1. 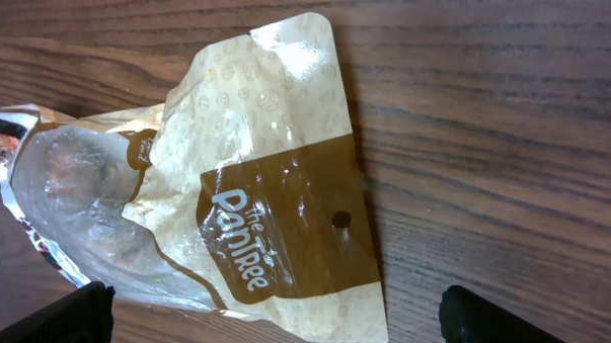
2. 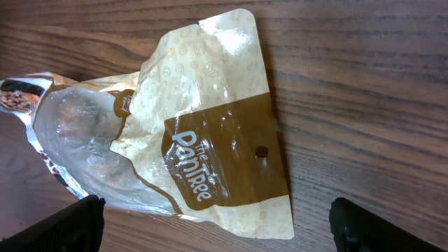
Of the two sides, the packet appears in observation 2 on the left.
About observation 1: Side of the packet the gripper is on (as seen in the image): right
